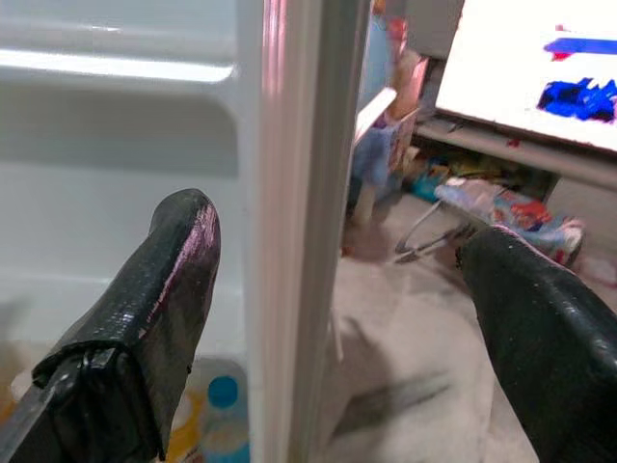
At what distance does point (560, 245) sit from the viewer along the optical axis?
1024 millimetres

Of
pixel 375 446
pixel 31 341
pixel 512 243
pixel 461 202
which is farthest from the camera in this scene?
pixel 461 202

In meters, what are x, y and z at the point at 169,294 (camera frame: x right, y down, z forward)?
(-0.023, 0.011, 0.065)

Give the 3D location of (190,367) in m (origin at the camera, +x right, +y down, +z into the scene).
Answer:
(-0.023, 0.028, 0.078)

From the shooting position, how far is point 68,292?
340 mm

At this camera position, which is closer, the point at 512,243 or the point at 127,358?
the point at 127,358

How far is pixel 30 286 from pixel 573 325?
402 millimetres

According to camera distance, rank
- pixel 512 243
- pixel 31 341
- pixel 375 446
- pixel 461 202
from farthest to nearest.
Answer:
pixel 461 202
pixel 375 446
pixel 31 341
pixel 512 243

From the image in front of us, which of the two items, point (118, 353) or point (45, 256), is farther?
point (45, 256)

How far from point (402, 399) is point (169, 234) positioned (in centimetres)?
99.7

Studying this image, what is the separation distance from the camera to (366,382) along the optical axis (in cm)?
97.1

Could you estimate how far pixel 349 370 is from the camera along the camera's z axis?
991 mm

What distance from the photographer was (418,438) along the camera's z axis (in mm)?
875

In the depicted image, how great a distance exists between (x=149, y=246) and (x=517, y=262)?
0.074m

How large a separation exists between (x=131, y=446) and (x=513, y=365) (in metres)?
0.072

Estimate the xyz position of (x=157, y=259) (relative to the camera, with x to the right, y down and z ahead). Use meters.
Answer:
(-0.026, 0.006, 0.069)

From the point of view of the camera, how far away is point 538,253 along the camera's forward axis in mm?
83

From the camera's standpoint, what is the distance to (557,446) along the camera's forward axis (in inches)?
2.58

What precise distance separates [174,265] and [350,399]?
3.162 feet

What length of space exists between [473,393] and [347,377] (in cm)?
32.1

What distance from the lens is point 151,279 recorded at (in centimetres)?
6.5

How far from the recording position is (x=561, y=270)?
75 millimetres
